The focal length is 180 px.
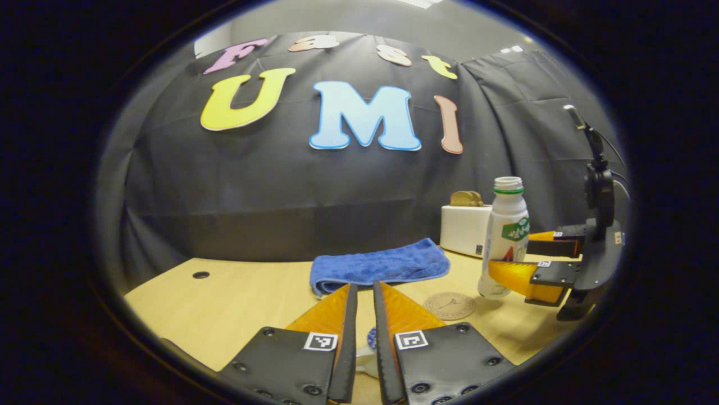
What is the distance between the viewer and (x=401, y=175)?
2.018 feet

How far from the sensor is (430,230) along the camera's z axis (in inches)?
26.25

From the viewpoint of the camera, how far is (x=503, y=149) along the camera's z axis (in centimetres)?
62.3

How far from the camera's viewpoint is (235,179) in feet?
1.543

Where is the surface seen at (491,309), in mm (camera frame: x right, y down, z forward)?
(217, 196, 199)

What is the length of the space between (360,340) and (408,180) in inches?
22.11

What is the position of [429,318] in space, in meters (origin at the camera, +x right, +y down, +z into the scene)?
(0.038, 0.072, 0.081)

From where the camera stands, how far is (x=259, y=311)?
24.0cm

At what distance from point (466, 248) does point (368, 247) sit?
33.0 cm

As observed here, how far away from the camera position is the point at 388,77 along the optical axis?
58.2cm

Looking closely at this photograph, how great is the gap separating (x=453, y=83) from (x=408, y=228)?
0.908 m

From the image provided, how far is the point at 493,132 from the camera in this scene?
0.666 m

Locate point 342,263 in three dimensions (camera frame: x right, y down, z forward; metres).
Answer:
(-0.059, 0.174, 0.473)

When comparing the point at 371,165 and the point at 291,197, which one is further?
the point at 371,165

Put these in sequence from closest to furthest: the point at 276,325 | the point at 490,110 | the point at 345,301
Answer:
1. the point at 345,301
2. the point at 276,325
3. the point at 490,110

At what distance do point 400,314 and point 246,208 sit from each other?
0.565 metres

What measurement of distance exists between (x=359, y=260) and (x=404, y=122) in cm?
56.5

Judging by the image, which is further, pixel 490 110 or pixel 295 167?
pixel 490 110

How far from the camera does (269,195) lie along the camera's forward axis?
20.05 inches

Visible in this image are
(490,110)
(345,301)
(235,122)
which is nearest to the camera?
(345,301)

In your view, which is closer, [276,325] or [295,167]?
[276,325]

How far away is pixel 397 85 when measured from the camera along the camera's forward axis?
0.590 metres

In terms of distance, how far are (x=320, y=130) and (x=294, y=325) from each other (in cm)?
59.3
